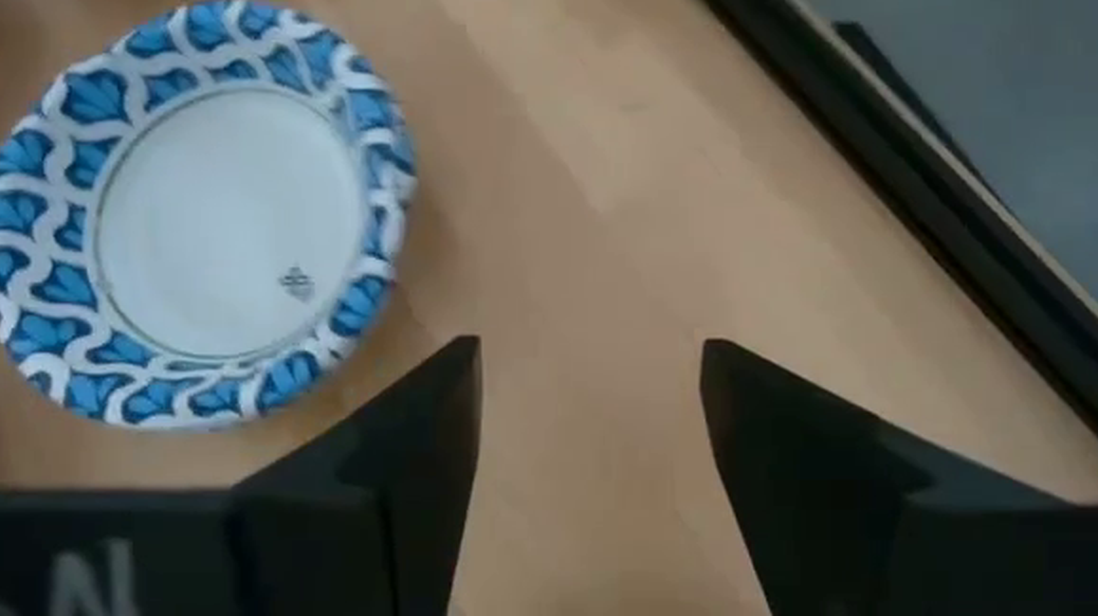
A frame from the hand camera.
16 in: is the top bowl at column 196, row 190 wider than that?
No.
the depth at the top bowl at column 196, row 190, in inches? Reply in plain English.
Around 10.9 in.
